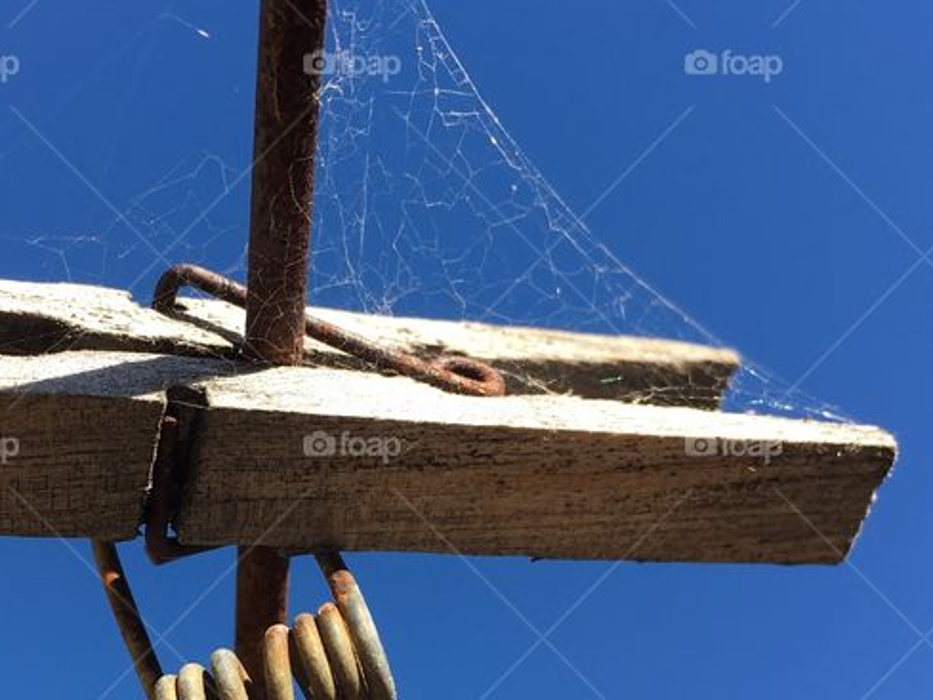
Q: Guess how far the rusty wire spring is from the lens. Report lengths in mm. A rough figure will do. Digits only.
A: 110
